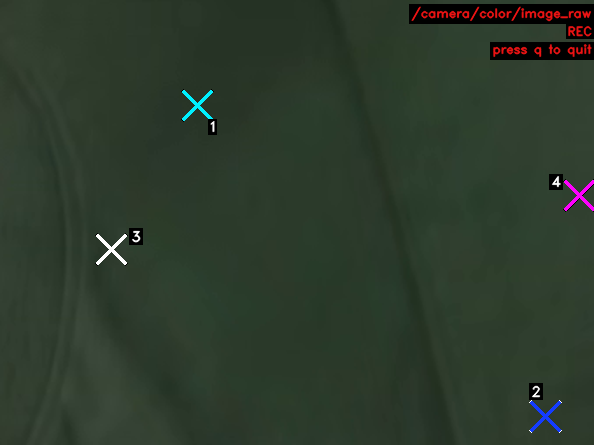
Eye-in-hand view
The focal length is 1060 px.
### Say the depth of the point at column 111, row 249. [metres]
0.280 m

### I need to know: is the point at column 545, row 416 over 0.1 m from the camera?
yep

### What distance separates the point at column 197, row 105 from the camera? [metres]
0.285 m

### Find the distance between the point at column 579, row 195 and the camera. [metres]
0.256 m

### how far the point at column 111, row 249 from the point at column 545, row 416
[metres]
0.119 m

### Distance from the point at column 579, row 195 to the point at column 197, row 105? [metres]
0.102 m

